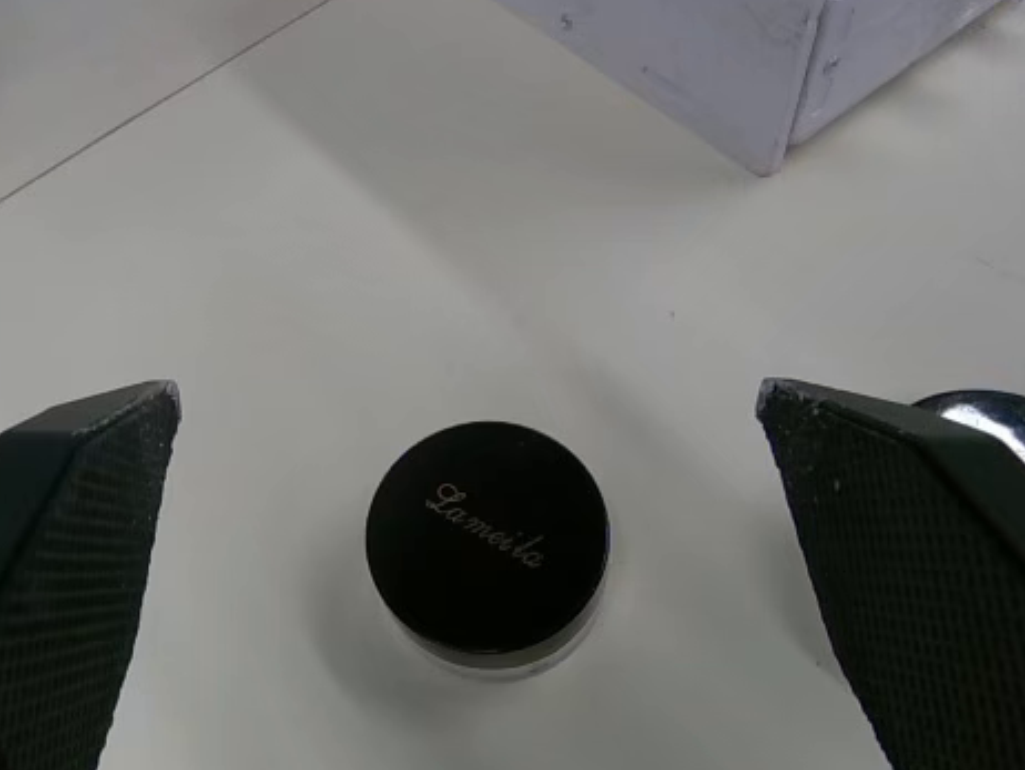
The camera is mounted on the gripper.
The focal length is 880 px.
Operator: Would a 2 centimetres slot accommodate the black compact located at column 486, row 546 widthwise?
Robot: no
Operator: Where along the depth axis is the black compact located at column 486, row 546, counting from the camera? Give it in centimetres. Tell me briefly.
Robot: Maybe 18.7 centimetres.
